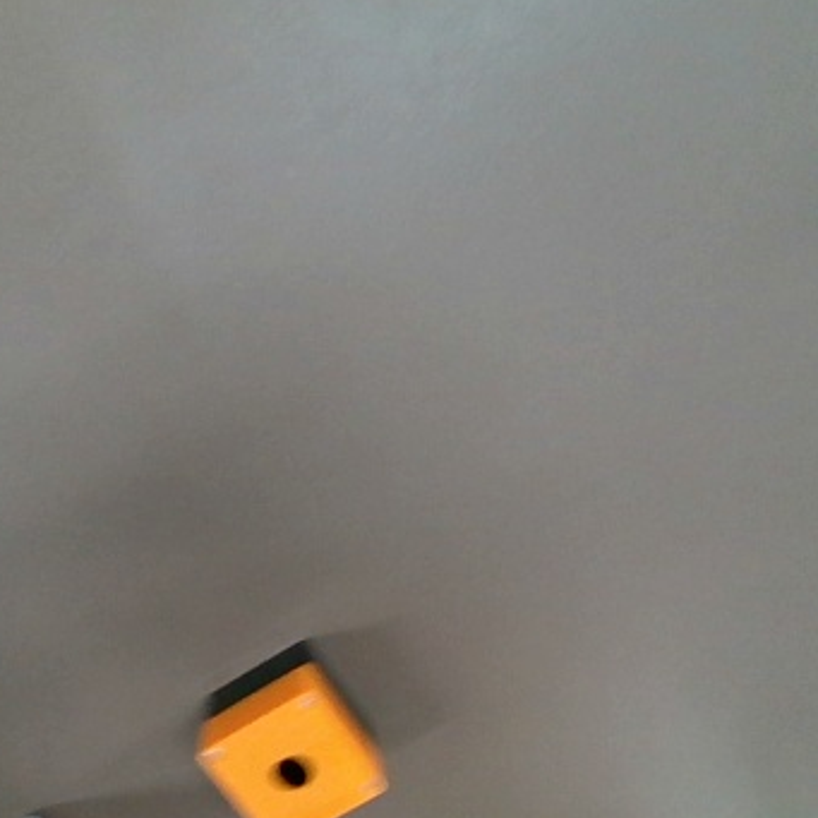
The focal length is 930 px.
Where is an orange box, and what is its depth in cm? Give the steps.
Pixel: (286, 749)
Edge pixels: (223, 793), (348, 710)
Apparent size = sqrt((348 - 223)^2 + (793 - 710)^2) = 150 px
Physical size ≈ 8.3 cm
Depth = focal length * physical size / apparent size = 930 * 8.3 / 150 = 51.5 cm
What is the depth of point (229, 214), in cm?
46.1
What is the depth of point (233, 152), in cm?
45.1
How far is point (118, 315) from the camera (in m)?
0.476
